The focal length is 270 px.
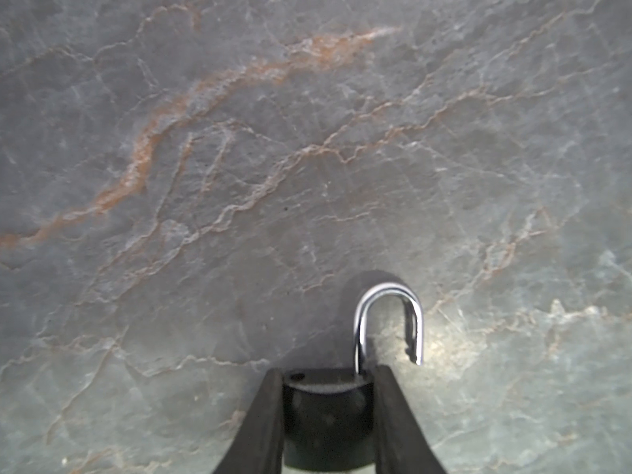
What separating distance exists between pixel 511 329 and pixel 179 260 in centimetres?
12.6

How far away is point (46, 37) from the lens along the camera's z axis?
0.095 metres

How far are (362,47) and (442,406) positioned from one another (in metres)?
0.128

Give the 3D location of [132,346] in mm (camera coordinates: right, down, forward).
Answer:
(-69, 38, 103)

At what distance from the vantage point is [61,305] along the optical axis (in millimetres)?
102

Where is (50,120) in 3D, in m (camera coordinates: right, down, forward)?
(-0.095, -0.039, 0.097)

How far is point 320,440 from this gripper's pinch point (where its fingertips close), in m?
0.014

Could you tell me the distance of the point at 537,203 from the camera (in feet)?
0.313

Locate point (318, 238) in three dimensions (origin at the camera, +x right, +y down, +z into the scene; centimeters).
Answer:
(0.1, 0.1, 9.8)

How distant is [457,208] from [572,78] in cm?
5.9

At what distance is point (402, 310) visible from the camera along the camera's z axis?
99mm

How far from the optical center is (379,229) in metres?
0.097

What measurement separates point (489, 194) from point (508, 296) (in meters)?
0.037

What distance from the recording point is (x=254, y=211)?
3.85 inches

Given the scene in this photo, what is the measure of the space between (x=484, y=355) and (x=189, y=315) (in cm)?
11.2

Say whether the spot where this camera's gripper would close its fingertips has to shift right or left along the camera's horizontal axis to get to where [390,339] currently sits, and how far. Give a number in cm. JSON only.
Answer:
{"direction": "right", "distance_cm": 2.7}

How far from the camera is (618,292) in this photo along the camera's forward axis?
0.318 feet

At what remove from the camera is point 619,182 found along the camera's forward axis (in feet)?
0.309

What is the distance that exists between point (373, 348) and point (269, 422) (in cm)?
4.6

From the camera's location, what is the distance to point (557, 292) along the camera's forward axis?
0.098m

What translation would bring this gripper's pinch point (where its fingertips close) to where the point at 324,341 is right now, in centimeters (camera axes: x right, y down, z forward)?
(0.2, -1.3, 0.6)

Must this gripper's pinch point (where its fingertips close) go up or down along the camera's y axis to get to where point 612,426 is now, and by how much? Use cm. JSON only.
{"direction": "down", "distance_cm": 1.9}
